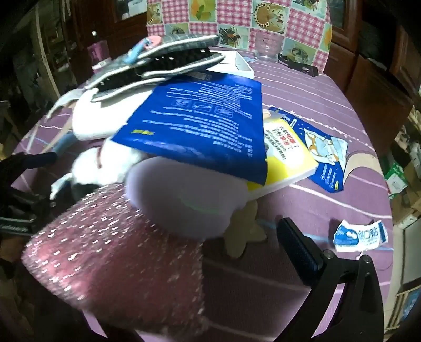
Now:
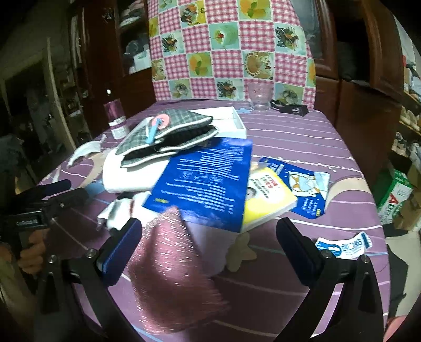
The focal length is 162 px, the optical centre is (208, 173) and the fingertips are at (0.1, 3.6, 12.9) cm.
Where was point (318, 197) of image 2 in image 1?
[337, 167]
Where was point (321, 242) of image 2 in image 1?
[341, 225]
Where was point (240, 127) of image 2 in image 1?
[246, 69]
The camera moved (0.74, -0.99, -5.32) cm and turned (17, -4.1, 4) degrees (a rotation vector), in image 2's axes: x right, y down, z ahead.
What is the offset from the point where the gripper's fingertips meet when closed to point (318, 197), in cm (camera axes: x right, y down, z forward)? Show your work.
Match in image 1: (337, 167)
Lens distortion: too large to triangulate
Depth ≈ 17.9 cm
Right of the camera ≈ 14.8 cm
Down from the camera ≈ 3.2 cm
From the fingertips = (right, down, depth) - fingertips = (14.8, 3.2, 17.9) - (0.1, 3.6, 12.9) = (14.7, -0.4, 5.0) cm
Is that point where the fingertips would close? no
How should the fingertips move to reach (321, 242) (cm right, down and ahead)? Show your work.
Match in image 1: (341, 225)
Lens distortion: too large to triangulate
Depth ≈ 12.6 cm
Right of the camera ≈ 11.7 cm
Down from the camera ≈ 7.1 cm
From the fingertips = (right, down, depth) - fingertips = (11.7, 7.1, 12.6) - (0.1, 3.6, 12.9) = (11.6, 3.5, -0.3) cm
Is that point where the fingertips would close? no
